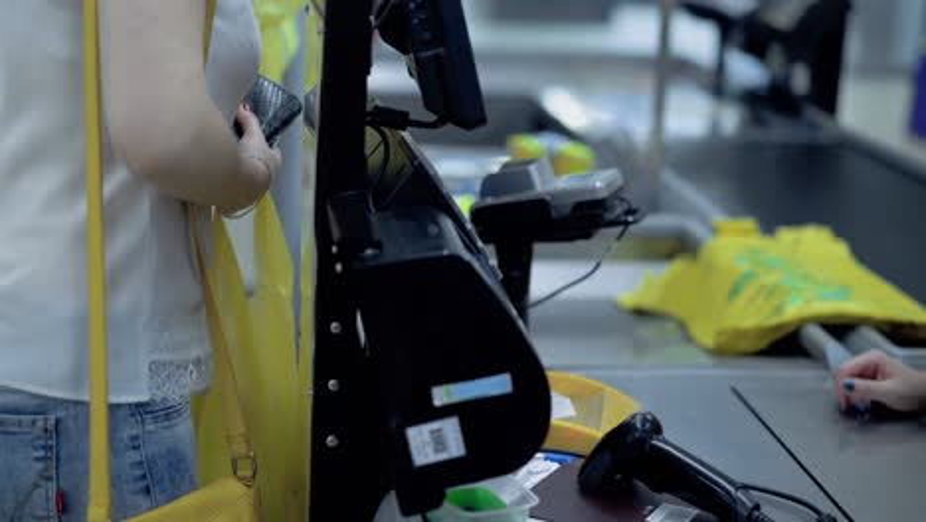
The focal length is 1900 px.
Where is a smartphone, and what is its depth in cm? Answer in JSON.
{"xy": [272, 107], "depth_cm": 231.8}
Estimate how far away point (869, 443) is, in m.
2.720
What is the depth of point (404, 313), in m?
1.896
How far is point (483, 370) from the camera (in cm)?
190.8
